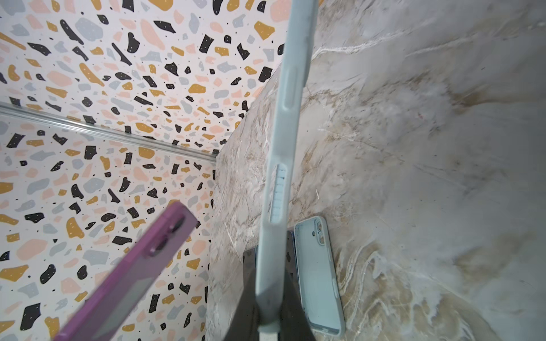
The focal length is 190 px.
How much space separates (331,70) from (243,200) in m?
0.409

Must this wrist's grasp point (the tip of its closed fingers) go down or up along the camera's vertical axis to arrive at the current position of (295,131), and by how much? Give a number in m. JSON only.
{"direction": "up", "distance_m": 0.065}

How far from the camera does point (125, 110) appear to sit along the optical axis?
72.7cm

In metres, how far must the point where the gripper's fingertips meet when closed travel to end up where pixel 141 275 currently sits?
0.100

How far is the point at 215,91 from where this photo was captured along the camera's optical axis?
2.240 feet

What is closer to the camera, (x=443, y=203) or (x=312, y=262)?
(x=443, y=203)

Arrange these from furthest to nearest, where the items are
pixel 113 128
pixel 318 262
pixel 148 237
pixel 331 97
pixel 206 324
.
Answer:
pixel 113 128, pixel 206 324, pixel 331 97, pixel 318 262, pixel 148 237

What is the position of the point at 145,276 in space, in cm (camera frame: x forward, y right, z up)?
(13.8, -8.9, -7.3)

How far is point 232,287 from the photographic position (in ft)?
1.806

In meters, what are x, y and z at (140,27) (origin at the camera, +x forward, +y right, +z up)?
(0.501, -0.335, 0.346)

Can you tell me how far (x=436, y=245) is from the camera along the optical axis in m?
0.191

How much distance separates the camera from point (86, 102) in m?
0.686

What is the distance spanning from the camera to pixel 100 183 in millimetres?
744

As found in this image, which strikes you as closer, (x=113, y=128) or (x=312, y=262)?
(x=312, y=262)

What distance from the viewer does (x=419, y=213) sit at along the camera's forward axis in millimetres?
207

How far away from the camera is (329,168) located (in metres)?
0.327

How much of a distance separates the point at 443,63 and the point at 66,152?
3.572 feet

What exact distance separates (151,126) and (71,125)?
0.917 feet

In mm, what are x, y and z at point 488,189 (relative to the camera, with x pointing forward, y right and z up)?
(168, 193, -18)

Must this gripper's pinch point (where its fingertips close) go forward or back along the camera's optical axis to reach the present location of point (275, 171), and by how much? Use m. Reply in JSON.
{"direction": "back", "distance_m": 0.017}

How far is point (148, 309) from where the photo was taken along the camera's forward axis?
2.214 feet

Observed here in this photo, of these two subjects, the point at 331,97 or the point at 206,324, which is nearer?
the point at 331,97

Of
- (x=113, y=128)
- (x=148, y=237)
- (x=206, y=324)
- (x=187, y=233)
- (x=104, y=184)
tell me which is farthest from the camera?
(x=113, y=128)

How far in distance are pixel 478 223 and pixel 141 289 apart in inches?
11.15

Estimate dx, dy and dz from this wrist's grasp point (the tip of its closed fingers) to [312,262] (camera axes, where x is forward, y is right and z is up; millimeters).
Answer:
(223, 73, -96)

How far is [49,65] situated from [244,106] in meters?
0.587

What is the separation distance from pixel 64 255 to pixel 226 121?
691 mm
